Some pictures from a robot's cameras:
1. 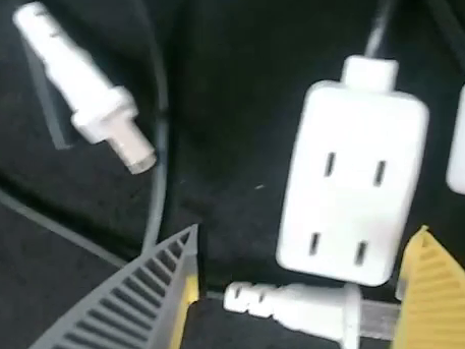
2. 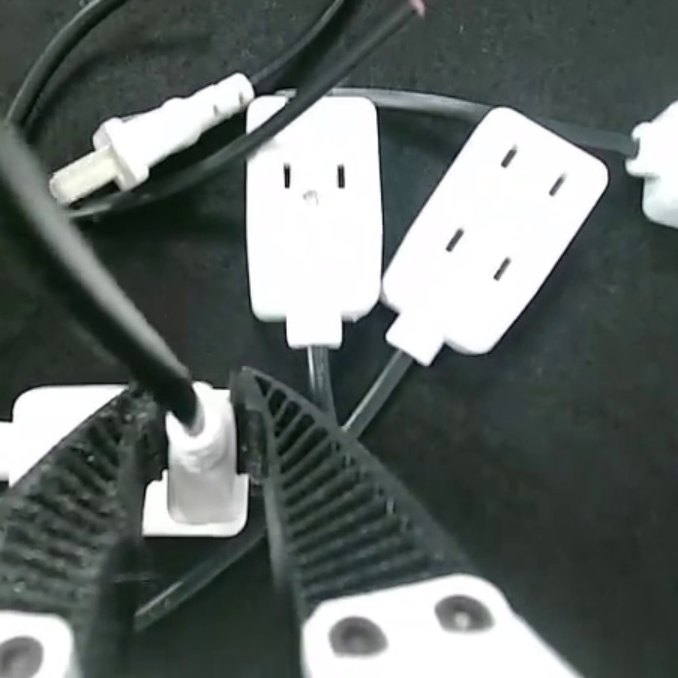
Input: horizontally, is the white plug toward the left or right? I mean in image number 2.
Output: right
